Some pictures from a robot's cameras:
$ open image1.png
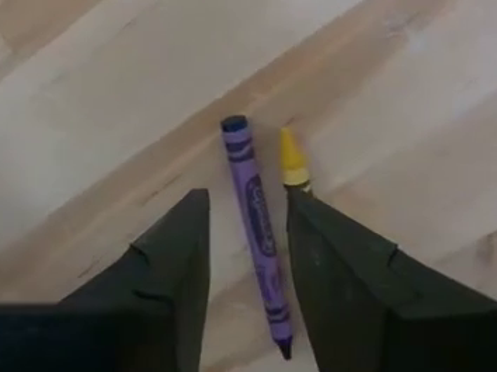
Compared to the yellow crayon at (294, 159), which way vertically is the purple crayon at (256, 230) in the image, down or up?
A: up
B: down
B: down
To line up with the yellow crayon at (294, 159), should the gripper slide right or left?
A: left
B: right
B: right
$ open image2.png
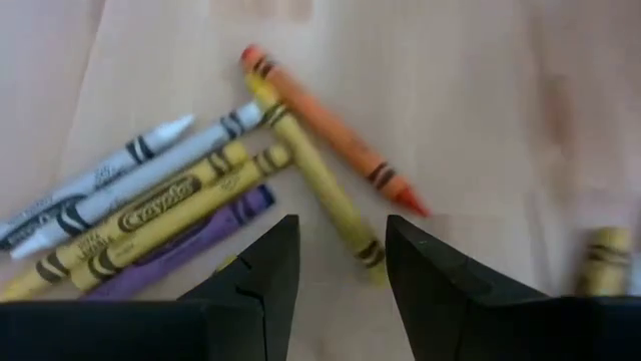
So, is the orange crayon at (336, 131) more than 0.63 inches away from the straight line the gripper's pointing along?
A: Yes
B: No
A: Yes
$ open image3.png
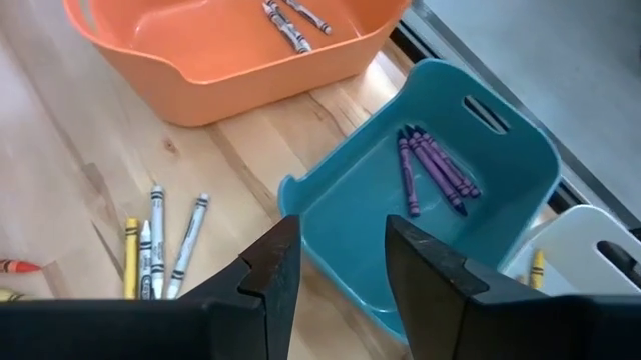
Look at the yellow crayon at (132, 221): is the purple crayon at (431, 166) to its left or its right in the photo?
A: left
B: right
B: right
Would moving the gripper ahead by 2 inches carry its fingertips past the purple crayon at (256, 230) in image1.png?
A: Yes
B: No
A: Yes
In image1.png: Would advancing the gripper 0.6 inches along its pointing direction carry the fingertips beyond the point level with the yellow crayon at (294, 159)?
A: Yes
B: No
B: No
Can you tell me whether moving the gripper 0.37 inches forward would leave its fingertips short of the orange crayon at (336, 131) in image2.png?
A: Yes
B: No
A: Yes
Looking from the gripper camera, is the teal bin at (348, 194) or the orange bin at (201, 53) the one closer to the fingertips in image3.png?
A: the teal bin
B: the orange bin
A: the teal bin
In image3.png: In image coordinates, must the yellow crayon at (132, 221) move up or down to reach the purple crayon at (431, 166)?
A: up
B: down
A: up
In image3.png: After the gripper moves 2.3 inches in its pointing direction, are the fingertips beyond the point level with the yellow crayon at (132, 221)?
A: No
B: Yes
A: No
